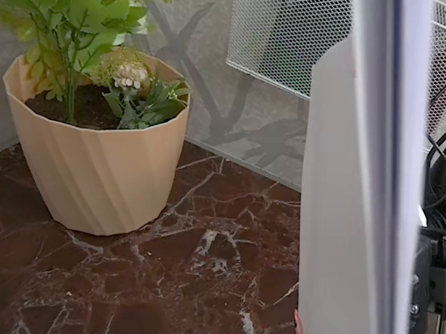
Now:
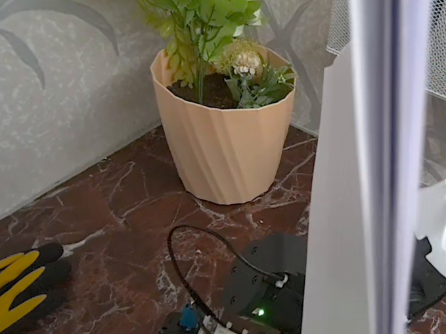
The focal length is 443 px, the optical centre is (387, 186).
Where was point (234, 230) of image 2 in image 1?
[115, 266]
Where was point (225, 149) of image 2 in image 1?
[102, 174]
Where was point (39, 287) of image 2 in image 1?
out of view
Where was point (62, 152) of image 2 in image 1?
out of view
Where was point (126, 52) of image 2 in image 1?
out of view
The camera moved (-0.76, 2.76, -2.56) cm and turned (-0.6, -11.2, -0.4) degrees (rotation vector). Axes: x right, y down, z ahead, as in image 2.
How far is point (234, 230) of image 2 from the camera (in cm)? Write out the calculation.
In image 1: (115, 266)
Lens distortion: small, but non-square pixels can throw off triangulation
Estimated depth ≈ 67.2 cm
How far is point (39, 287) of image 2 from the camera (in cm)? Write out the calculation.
In image 1: out of view, so can't triangulate
Estimated depth ≈ 51.9 cm
